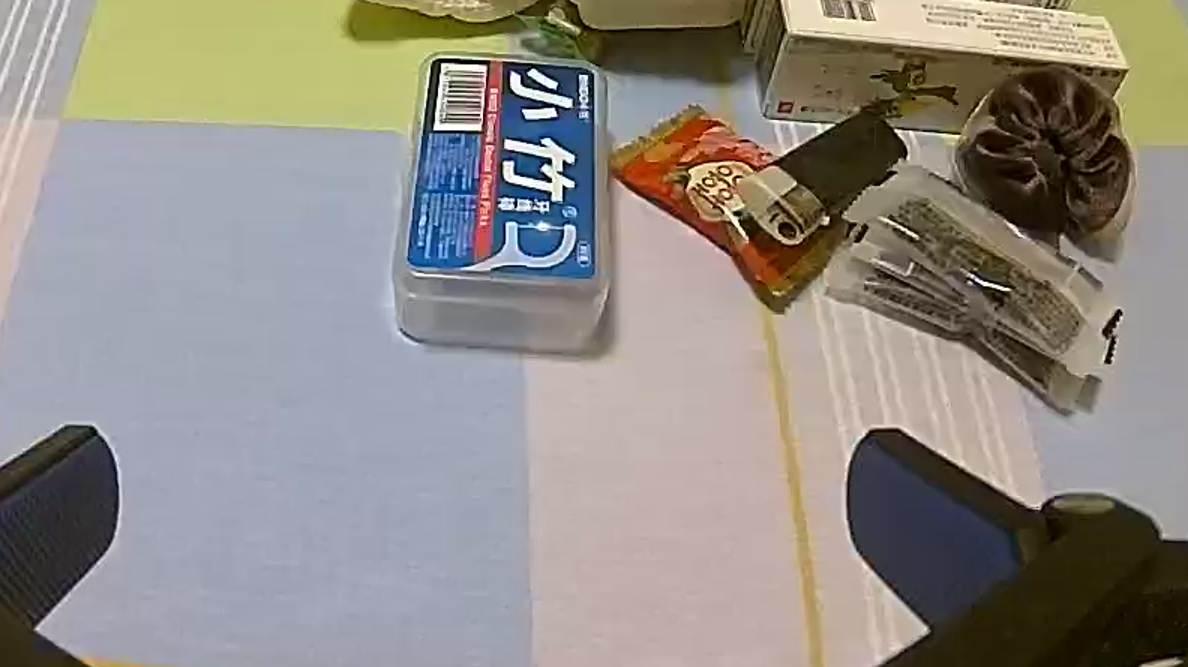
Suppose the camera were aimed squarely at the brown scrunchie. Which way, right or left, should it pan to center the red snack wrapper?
left
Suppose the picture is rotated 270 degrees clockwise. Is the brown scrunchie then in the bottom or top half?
top
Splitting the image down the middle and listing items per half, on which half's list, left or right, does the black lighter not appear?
left
